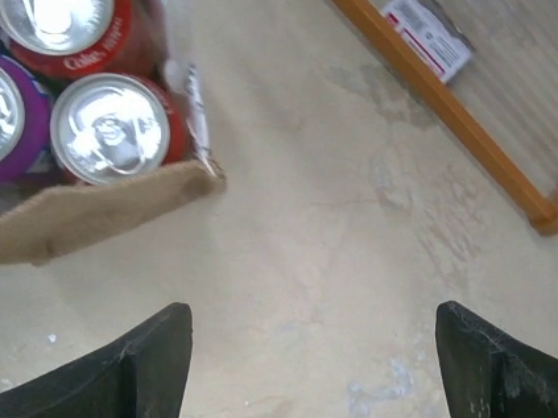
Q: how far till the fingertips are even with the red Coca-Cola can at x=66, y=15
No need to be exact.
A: approx. 16 cm
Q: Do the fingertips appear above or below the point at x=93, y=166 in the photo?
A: below
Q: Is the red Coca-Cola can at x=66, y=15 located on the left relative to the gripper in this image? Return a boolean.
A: true
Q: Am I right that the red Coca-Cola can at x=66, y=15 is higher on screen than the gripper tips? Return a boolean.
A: true
